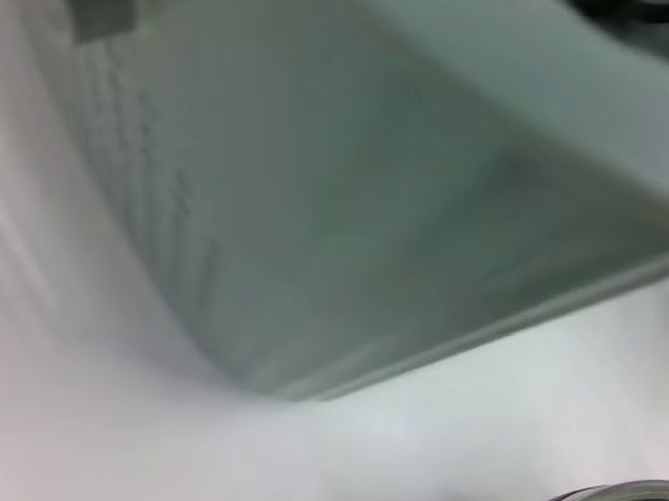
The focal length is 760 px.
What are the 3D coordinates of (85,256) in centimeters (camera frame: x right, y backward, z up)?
(-7.4, -22.3, -0.2)

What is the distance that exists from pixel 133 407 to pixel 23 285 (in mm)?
47

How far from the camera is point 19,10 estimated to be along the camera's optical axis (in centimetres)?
24.0

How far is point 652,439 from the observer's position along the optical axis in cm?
25.4

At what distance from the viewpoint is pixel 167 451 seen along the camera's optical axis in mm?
213

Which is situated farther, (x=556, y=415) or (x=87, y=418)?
(x=556, y=415)

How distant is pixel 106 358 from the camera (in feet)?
0.71

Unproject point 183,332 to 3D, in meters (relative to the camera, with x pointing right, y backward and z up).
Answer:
(-0.045, -0.224, -0.024)

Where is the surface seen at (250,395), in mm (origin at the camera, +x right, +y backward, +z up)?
(-25, -224, -43)

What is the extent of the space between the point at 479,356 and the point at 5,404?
142 millimetres

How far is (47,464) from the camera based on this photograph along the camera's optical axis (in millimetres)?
205

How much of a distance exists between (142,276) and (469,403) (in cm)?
10.9

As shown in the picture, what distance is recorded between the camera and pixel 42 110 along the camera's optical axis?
23.3cm

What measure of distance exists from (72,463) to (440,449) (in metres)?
0.11

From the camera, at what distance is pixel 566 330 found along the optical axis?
10.16 inches

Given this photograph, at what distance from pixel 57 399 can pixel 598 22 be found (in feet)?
0.74

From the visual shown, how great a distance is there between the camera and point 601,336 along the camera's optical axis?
10.27 inches

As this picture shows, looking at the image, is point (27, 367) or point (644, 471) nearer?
point (27, 367)

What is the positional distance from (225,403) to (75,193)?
7.8cm

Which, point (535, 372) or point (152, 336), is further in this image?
point (535, 372)

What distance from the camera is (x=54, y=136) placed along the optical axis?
0.23 metres
